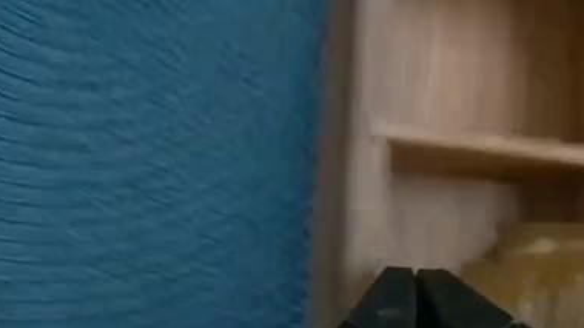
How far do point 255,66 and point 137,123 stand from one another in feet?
0.127

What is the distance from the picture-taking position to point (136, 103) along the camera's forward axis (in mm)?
155

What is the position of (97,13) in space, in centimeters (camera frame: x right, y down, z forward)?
(-5.5, -4.4, 15.7)

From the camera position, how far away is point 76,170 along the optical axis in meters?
0.149

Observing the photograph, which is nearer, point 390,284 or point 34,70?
point 390,284

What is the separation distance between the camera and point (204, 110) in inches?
6.20

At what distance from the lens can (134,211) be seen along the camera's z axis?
0.150 meters

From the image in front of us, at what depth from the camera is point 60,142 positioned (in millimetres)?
150

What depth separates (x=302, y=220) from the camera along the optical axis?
15.6 centimetres

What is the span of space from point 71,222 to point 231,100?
5.7 centimetres

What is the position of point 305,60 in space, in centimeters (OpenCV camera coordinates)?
(0.5, -3.3, 16.5)

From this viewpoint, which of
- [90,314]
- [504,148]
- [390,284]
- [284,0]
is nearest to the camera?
[390,284]

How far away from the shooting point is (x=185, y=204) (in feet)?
0.499

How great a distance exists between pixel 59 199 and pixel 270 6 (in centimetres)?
8.5

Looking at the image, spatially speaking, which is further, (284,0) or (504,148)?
(284,0)

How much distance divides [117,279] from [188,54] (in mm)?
69

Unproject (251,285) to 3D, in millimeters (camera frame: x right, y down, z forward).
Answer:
(-12, 37, 151)

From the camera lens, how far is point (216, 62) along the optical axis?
160mm

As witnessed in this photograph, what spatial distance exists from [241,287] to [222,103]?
56mm

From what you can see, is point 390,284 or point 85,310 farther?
point 85,310

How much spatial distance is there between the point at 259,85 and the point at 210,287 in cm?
6.3

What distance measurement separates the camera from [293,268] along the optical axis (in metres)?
0.154

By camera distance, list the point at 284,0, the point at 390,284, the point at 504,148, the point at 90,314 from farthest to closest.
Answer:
the point at 284,0 > the point at 90,314 > the point at 504,148 > the point at 390,284
